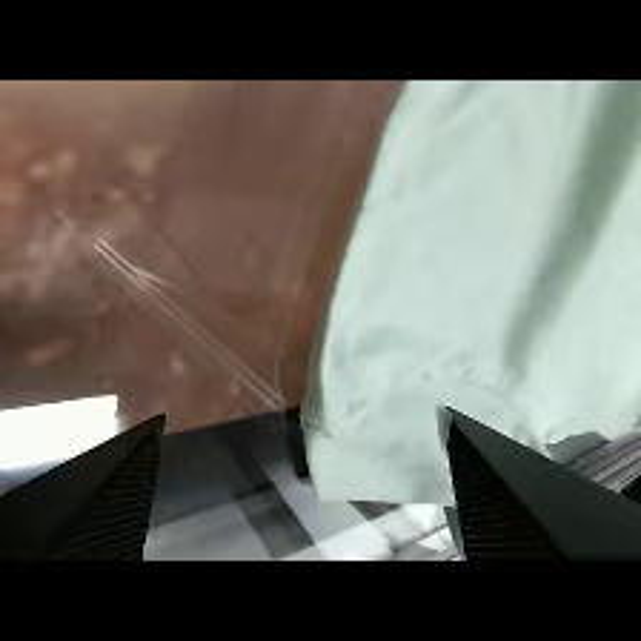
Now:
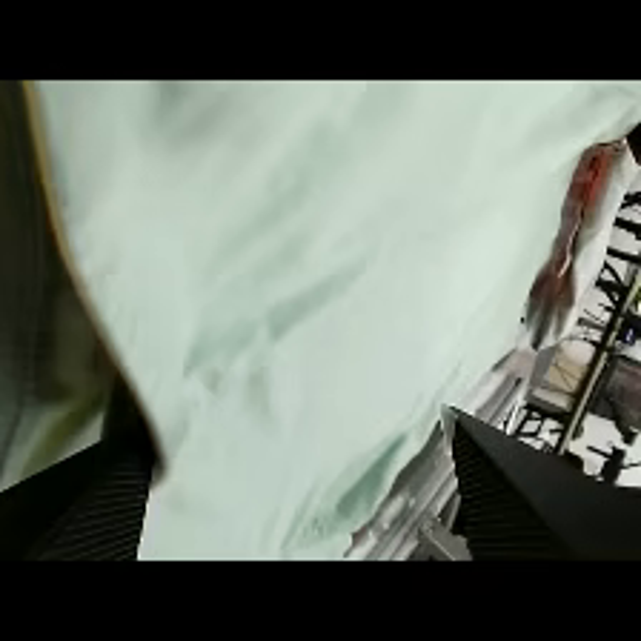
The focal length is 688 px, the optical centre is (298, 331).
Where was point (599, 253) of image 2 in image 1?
out of view
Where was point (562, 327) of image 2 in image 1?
out of view
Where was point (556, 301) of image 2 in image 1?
out of view
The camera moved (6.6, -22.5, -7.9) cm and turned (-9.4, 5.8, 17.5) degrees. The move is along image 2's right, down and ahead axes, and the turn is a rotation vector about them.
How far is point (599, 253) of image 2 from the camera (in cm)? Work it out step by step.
Match in image 1: out of view, so can't triangulate
Estimated depth ≈ 94.5 cm
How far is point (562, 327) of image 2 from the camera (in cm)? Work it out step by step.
Match in image 1: out of view, so can't triangulate
Estimated depth ≈ 97.2 cm
